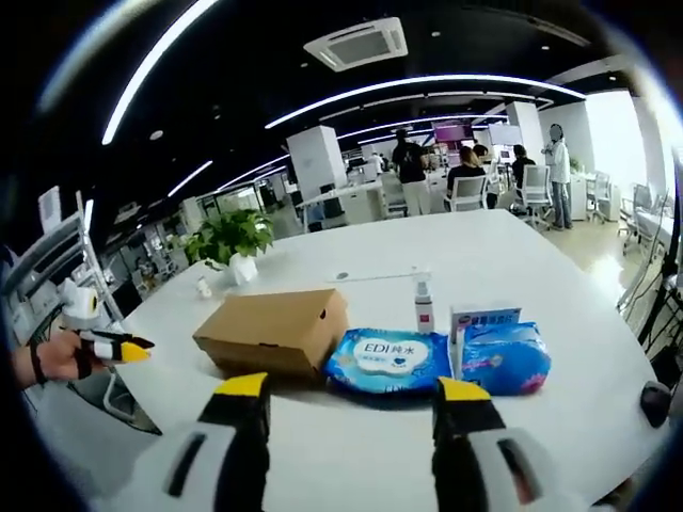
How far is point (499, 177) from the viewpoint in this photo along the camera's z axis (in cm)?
300.0

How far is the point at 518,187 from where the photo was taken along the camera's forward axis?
7.315 feet

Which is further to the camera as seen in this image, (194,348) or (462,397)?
(194,348)

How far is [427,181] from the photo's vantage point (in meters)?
2.68

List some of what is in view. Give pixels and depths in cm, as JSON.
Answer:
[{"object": "spray bottle", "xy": [424, 304], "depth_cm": 32.7}, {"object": "shoe box", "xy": [274, 330], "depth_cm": 33.8}, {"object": "small carton", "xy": [482, 320], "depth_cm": 29.8}, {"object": "blue wipes pack", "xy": [388, 360], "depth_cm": 29.6}]

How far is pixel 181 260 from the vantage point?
184.49 inches

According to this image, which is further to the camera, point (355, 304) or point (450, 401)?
point (355, 304)

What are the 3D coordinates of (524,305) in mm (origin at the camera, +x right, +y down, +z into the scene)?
(343, 62, 346)

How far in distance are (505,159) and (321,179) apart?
431.0cm

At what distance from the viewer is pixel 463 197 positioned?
234.8 centimetres

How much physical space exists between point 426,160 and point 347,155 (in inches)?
155.36

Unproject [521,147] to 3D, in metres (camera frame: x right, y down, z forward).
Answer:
(2.289, -1.705, 2.013)

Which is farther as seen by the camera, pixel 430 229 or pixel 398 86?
pixel 398 86

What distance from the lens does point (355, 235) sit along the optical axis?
3.407 ft

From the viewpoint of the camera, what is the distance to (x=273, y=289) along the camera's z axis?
2.347 ft

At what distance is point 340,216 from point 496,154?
3196 millimetres

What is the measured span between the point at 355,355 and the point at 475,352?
0.17m

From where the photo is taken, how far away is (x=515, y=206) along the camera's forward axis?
8.001 ft
